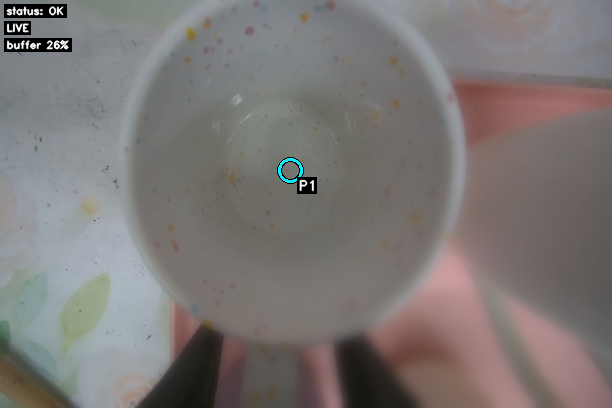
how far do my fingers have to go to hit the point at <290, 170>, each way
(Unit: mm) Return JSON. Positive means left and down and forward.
{"left_mm": -8, "down_mm": -32, "forward_mm": 75}
